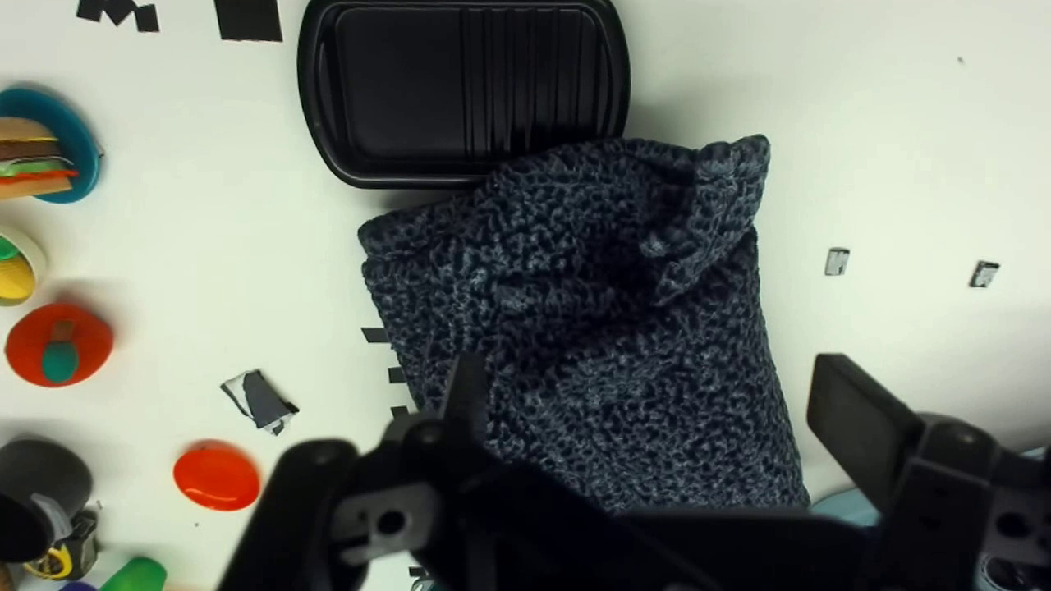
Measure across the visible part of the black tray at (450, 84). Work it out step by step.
Real size: about 25.9 cm
Edge pixels: (300, 93), (629, 93)
Apparent size = 629 - 300 = 329 px
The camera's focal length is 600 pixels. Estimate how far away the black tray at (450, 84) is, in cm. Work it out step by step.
Distance = focal length * real size / apparent size = 600 * 25.9 / 329 = 47.2 cm
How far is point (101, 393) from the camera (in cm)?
67.4
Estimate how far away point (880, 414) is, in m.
0.126
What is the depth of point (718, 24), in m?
0.467
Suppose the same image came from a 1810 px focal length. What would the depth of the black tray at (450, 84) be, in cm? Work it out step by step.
Distance = focal length * real size / apparent size = 1810 * 25.9 / 329 = 142.5 cm
